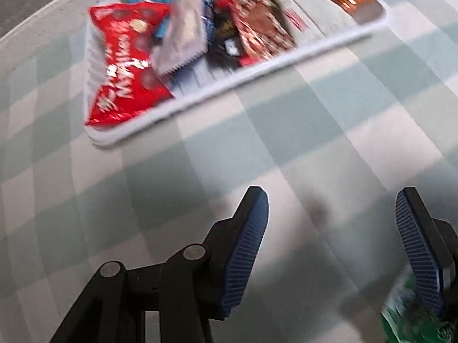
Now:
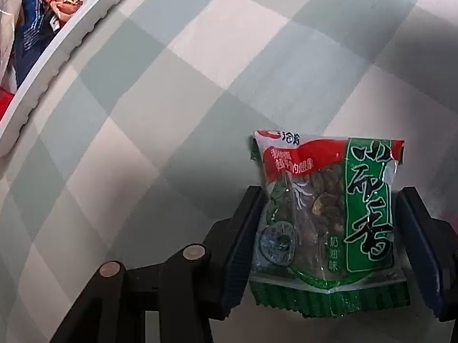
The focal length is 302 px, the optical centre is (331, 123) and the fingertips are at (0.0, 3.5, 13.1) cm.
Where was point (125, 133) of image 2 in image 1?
[295, 193]
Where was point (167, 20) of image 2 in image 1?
[346, 108]
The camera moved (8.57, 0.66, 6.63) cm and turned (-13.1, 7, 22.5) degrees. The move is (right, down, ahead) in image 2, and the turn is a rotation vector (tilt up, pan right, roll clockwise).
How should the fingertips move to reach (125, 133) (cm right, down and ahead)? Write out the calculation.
Match in image 1: (295, 193)
Lens distortion: too large to triangulate
Depth ≈ 15.8 cm
Right of the camera ≈ -13.0 cm
Down from the camera ≈ 0.6 cm
Offset = (right, down, depth) - fingertips = (-13.0, 0.6, 15.8) - (0.0, 3.5, 13.1) = (-13.0, -2.9, 2.7) cm
Between the fingers? no
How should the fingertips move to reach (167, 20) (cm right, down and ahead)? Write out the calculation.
Match in image 1: (346, 108)
Lens distortion: too large to triangulate
Depth ≈ 19.0 cm
Right of the camera ≈ -12.1 cm
Down from the camera ≈ -7.6 cm
Offset = (right, down, depth) - fingertips = (-12.1, -7.6, 19.0) - (0.0, 3.5, 13.1) = (-12.1, -11.1, 5.9) cm
Between the fingers? no
